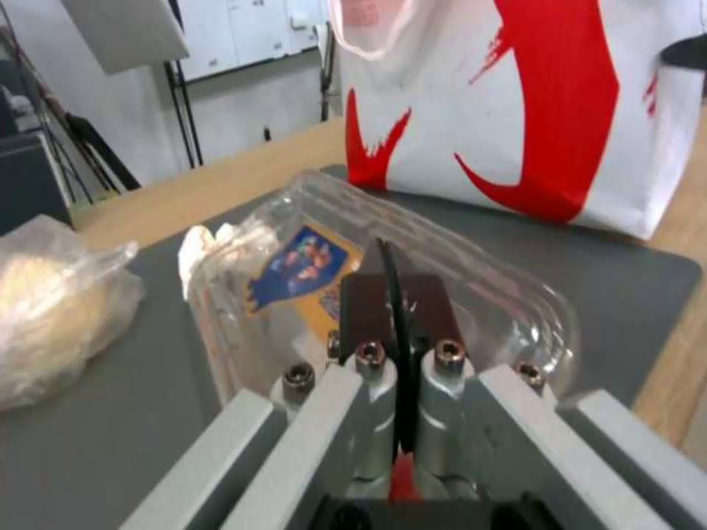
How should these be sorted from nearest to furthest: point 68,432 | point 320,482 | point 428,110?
1. point 320,482
2. point 68,432
3. point 428,110

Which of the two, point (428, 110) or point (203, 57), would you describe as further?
point (203, 57)

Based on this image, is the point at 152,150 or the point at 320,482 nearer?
the point at 320,482

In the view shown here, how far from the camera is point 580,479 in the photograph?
0.202 ft

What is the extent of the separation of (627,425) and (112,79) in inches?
109.29

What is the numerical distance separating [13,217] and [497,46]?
505 mm

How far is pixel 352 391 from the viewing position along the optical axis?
82 mm

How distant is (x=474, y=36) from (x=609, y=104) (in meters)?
0.087

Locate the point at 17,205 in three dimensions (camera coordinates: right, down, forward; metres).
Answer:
(-0.376, -0.050, 0.394)

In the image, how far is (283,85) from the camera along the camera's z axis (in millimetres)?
2916

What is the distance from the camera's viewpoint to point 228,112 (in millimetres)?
2696

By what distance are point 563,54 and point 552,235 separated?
9.3 cm

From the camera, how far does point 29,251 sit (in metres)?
0.223

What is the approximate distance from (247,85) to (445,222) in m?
2.788

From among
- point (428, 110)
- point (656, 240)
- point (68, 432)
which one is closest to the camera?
point (68, 432)

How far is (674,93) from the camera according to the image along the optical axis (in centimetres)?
20.7

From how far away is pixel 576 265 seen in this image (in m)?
0.228

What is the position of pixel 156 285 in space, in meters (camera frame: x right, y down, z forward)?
(-0.168, 0.012, 0.302)

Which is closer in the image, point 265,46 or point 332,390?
point 332,390

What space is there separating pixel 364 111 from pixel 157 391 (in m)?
0.254

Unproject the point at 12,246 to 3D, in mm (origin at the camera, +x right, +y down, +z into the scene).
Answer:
(-215, -9, 223)

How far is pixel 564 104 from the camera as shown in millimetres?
223

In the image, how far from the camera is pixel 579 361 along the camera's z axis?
173 mm
